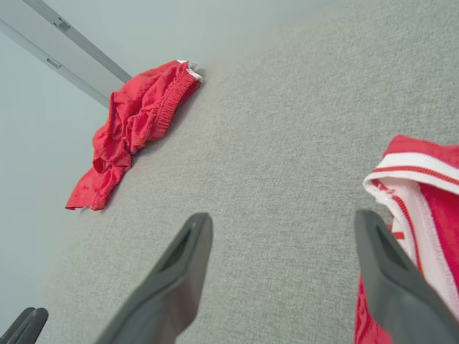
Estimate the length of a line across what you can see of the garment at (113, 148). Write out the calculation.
Real size: about 26.6 cm
Endpoints: (70, 209), (175, 61)
Size in pixels = sqrt((175 - 70)^2 + (209 - 61)^2) = 181 px
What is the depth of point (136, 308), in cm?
7.4
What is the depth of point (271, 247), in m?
0.24
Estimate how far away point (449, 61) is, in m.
0.23
